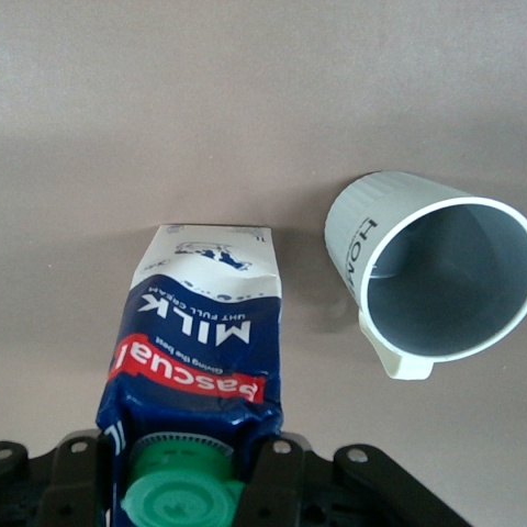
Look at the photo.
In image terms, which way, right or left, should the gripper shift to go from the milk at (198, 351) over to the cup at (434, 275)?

Right

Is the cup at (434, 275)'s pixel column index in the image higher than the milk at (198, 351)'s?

Yes

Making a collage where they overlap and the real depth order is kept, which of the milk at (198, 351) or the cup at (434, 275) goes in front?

The milk

